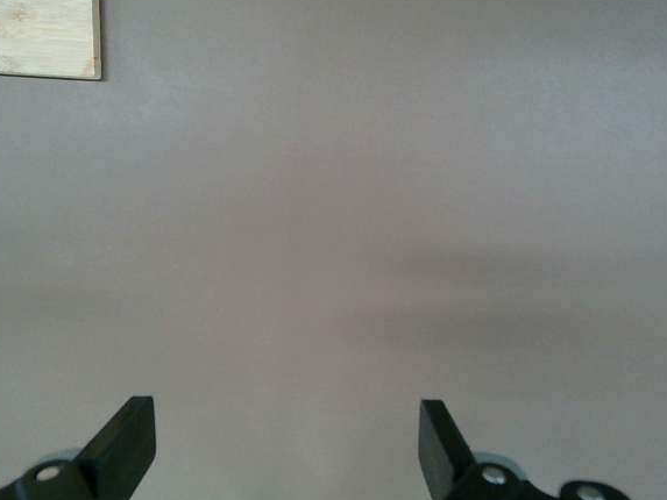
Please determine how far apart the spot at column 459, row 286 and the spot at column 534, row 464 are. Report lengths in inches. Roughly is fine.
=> Approximately 12 inches.
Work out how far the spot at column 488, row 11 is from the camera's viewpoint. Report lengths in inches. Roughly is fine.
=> Approximately 20 inches.
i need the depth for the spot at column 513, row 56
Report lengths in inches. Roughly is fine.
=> Approximately 21 inches.
